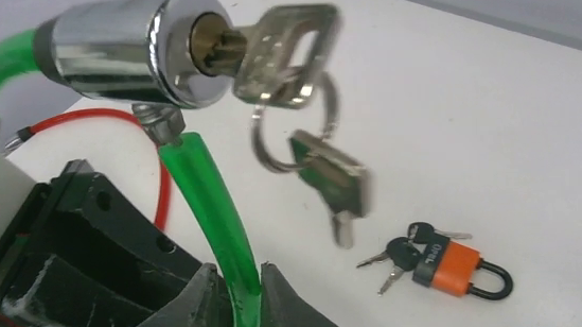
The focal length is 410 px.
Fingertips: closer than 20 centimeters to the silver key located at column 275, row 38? Yes.
